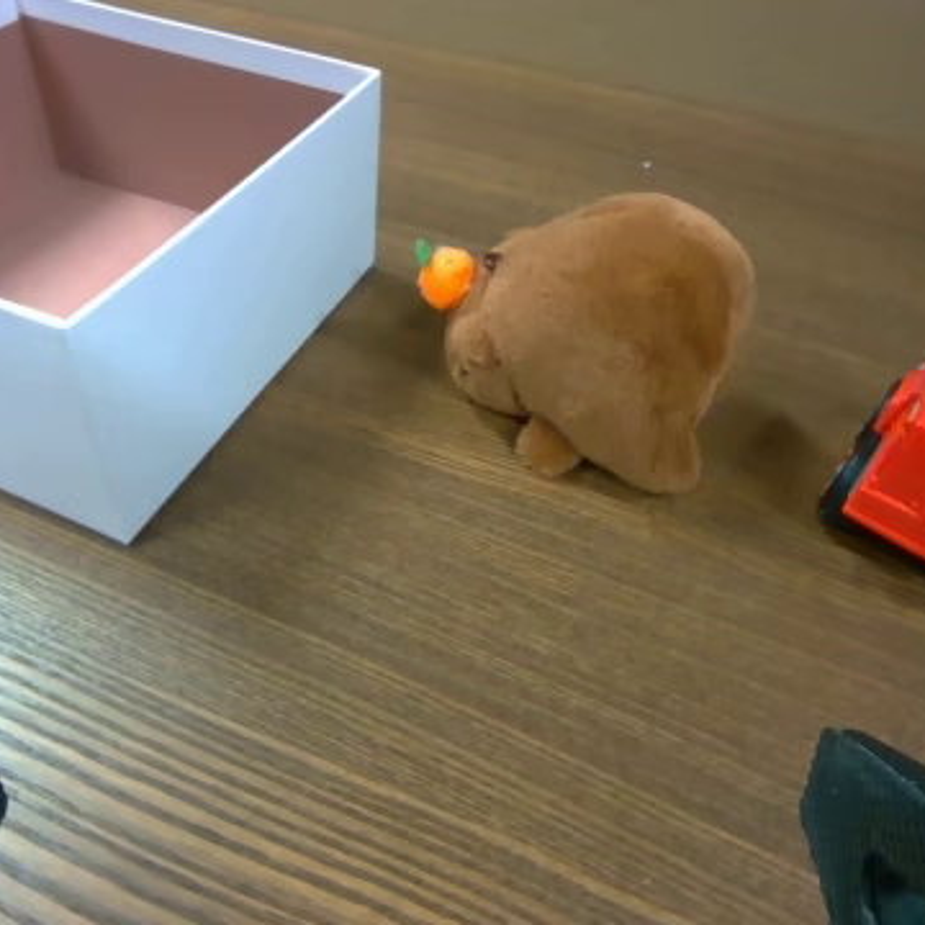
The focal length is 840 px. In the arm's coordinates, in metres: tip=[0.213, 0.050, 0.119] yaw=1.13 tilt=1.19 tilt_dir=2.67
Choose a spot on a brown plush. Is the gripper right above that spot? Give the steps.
Brown plush: pixel (599, 319)
Where the gripper would land: below the image
Error right in the image ≈ 0.068 m
Error up in the image ≈ 0.178 m
Image right, in the arm's axes = (cos(yaw), sin(yaw)) = (cos(1.13), sin(1.13)) = (0.427, 0.904)
Image up, in the arm's axes = (-sin(yaw), cos(yaw)) = (-0.904, 0.427)
Move = error right * image right + error up * image up = 0.068 * (0.427, 0.904) + 0.178 * (-0.904, 0.427) = (-0.132, 0.137) m
Target = tip + move = (0.213, 0.050) + (-0.132, 0.137) = (0.081, 0.187) m
Length of the move = sqrt((-0.132)^2 + 0.137^2) = 0.190 m
Lined up (within 0.02 m)? 0.190 >= 0.02, so no
